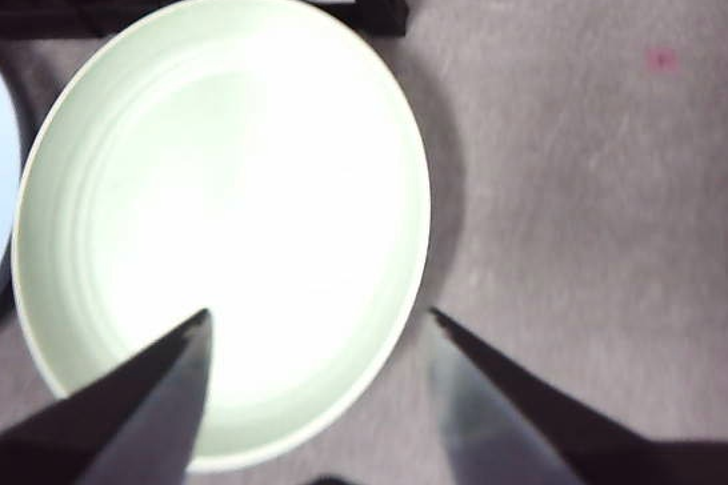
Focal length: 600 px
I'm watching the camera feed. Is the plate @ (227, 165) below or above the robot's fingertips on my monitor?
above
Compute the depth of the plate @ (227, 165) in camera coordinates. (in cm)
28.5 centimetres
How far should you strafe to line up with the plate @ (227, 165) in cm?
4.3 centimetres to the left
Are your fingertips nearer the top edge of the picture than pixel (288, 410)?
yes
